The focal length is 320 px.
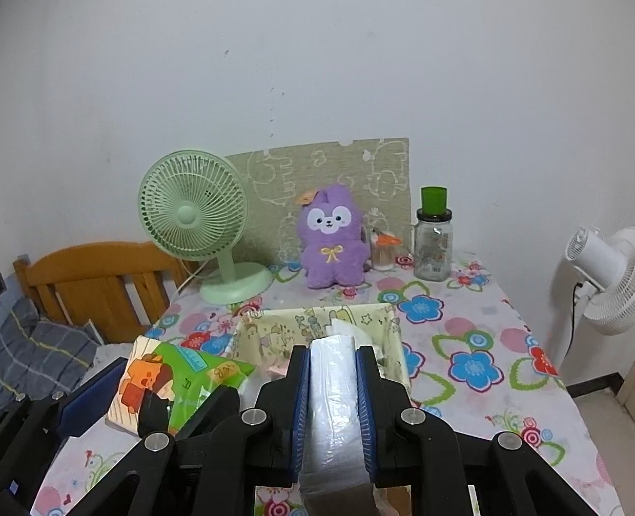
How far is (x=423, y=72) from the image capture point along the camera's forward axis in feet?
1.893

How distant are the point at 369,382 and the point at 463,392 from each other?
0.328m

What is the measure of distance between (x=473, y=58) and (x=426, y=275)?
0.511 metres

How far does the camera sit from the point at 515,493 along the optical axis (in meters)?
0.043

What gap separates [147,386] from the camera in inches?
4.76

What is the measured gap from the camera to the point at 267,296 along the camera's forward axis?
645mm

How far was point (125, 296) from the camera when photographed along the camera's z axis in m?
0.876

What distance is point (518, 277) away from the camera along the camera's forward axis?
73.4 cm

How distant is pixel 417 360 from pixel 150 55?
2.925ft

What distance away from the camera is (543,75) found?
520 millimetres

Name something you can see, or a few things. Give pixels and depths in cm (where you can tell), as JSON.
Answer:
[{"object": "yellow cartoon-print fabric basket", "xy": [278, 330], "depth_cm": 40.9}, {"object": "white floor fan", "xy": [616, 279]}, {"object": "narrow white plastic-wrapped pack", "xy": [334, 397], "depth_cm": 9.8}, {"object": "tissue pack", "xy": [170, 376], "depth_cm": 12.4}, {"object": "purple plush toy", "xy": [334, 243], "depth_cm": 62.9}]

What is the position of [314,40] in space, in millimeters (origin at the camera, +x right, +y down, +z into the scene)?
(-12, -476, 573)

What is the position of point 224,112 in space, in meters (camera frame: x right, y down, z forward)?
(-0.217, -0.337, 0.656)

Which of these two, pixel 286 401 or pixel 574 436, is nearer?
pixel 286 401

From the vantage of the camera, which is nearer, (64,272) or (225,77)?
(225,77)

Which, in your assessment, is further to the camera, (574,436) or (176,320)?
(176,320)

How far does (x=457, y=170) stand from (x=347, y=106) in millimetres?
288

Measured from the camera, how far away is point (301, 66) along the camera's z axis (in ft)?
1.970
